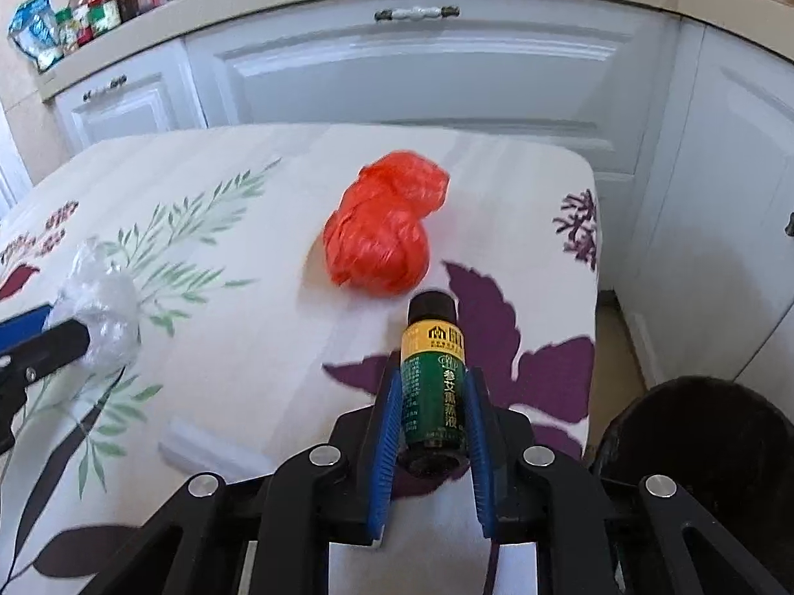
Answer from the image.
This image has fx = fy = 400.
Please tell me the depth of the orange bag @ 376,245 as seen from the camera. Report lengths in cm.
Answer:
15.9cm.
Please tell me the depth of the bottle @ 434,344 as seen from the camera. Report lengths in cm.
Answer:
13.3cm.
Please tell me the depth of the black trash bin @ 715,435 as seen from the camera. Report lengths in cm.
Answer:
33.8cm.
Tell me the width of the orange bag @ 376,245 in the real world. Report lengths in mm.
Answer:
41mm.
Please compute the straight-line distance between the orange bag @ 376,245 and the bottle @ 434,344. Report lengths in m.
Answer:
0.050m.
